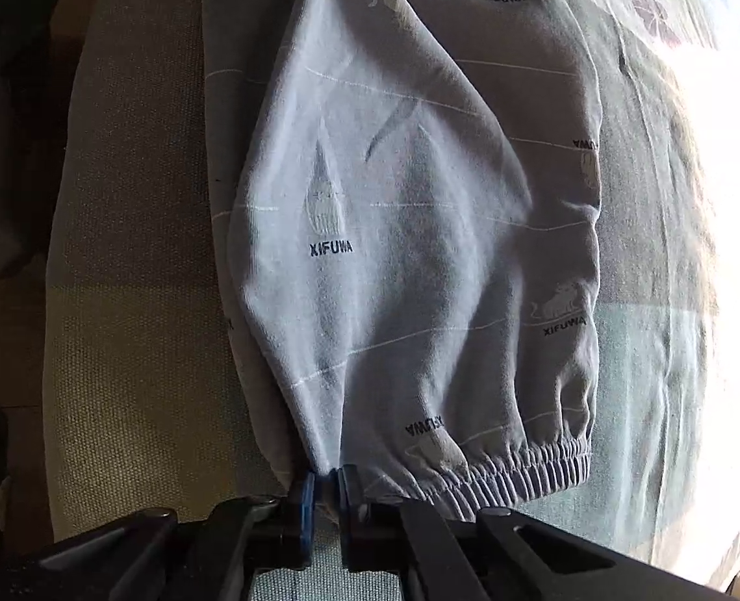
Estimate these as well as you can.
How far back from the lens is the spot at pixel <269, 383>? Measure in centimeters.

13.7cm

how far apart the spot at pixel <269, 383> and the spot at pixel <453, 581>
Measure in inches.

3.5in

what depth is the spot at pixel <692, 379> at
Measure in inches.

13.5in

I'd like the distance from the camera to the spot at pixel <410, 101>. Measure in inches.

6.8in

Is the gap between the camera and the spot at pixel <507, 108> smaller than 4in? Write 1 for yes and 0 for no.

0

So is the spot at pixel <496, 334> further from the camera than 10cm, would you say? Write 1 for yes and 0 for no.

1

